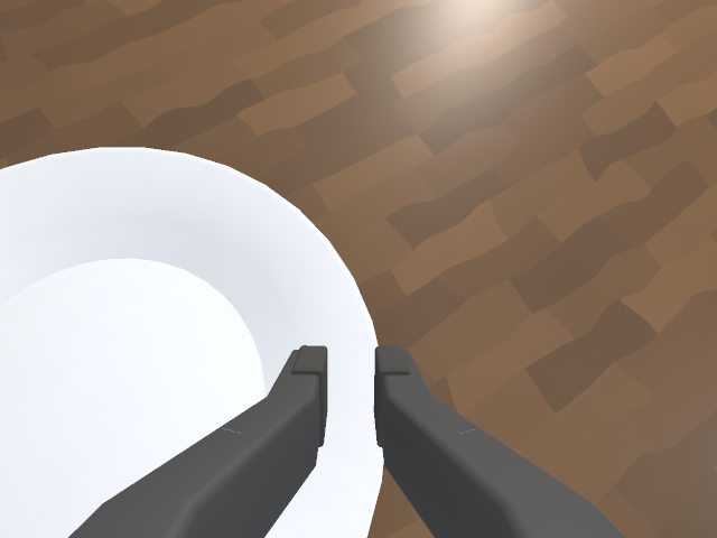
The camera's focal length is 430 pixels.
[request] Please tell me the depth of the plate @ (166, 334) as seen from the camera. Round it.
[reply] Roughly 0.21 m.
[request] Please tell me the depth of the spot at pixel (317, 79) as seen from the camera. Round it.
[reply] Roughly 0.27 m.
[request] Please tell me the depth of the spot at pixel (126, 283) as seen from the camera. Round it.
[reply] Roughly 0.21 m.
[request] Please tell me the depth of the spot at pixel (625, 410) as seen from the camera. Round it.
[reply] Roughly 0.21 m.
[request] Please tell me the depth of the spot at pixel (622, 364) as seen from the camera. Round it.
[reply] Roughly 0.22 m.
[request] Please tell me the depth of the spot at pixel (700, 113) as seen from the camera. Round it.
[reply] Roughly 0.27 m.
